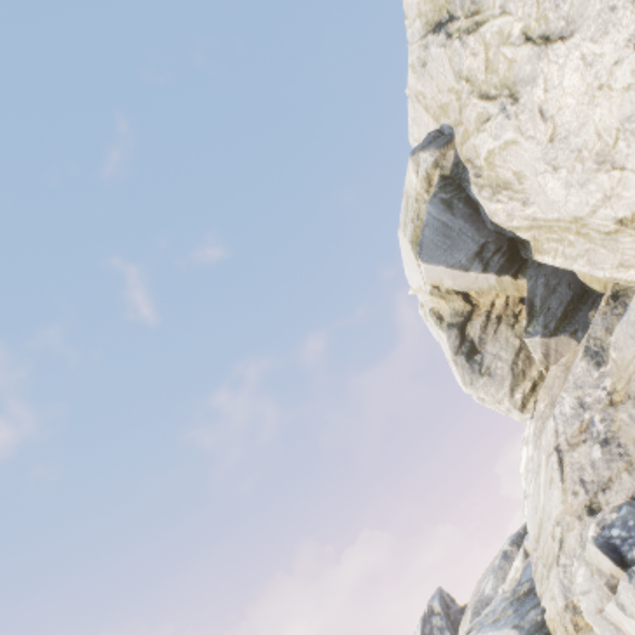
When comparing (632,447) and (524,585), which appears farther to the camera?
(524,585)

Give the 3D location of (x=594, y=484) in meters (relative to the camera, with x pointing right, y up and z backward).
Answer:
(5.98, -3.58, -10.87)

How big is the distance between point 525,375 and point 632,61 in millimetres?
10336

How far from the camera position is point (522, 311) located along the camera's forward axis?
1747 cm

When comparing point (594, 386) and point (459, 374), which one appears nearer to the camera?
point (594, 386)

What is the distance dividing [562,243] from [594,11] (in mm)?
5536

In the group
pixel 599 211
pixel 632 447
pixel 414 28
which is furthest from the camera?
pixel 414 28

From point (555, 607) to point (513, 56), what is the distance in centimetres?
1218

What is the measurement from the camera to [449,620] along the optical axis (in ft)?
61.5

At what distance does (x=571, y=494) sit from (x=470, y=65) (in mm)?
10805

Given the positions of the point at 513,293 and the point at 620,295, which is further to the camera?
the point at 513,293

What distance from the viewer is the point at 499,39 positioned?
13.2 meters

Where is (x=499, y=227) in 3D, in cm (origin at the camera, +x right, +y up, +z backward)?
(541, 255, -1609)

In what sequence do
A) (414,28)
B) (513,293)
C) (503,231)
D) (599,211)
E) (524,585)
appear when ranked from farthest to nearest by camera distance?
(414,28), (513,293), (503,231), (524,585), (599,211)

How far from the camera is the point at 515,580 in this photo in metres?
15.0

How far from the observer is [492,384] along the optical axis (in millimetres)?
18403

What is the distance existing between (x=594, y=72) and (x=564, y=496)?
8.82m

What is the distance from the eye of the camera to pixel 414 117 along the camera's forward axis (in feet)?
67.5

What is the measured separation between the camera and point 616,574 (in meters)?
7.37

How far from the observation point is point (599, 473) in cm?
1083

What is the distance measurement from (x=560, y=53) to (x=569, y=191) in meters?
2.66

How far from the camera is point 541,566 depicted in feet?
41.1

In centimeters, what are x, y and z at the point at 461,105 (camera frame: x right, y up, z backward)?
(419, 583, -1616)
